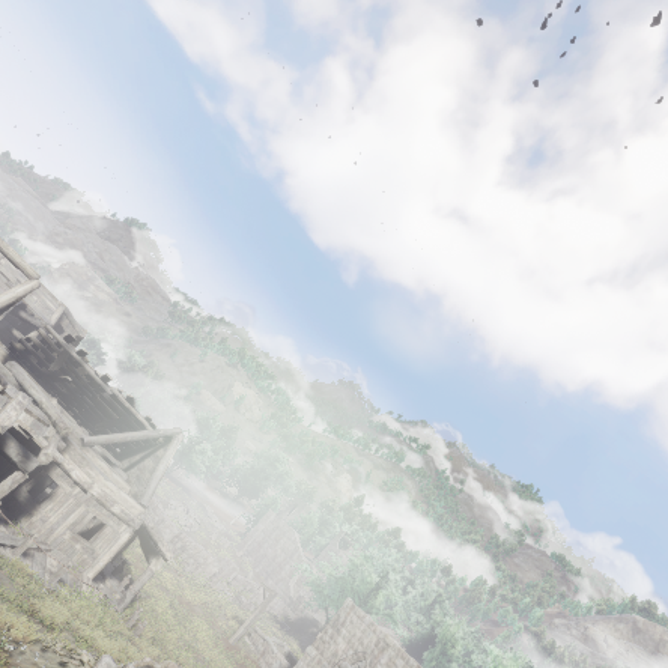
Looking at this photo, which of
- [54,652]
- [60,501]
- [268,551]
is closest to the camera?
[54,652]

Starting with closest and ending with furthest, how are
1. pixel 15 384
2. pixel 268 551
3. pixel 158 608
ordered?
pixel 15 384 → pixel 158 608 → pixel 268 551

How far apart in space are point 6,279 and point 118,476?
17.0m

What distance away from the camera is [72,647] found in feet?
33.0

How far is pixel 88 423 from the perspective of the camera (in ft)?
87.6

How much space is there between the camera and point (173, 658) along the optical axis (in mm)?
18635

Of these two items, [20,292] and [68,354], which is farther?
[68,354]

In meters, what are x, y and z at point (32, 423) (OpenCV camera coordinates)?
(-10.09, 3.14, 17.32)

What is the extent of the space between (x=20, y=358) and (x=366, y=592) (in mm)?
29662

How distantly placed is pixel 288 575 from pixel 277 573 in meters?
1.70

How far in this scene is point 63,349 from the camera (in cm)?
2396

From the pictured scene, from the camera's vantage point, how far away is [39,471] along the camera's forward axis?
734 inches

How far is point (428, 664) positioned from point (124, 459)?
122 feet

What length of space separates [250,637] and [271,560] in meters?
28.6

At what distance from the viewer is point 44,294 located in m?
34.5

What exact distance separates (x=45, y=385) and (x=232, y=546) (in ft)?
133

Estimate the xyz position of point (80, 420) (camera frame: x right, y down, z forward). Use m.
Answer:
(-13.10, 4.69, 26.53)

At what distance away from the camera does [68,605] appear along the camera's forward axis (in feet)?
48.4

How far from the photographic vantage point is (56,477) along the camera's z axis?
18851 millimetres

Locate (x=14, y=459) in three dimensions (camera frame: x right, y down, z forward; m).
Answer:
(-10.10, 4.11, 16.32)

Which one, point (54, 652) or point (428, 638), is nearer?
point (54, 652)

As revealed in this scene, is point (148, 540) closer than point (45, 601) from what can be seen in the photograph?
No

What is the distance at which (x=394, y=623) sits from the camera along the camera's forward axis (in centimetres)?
3720
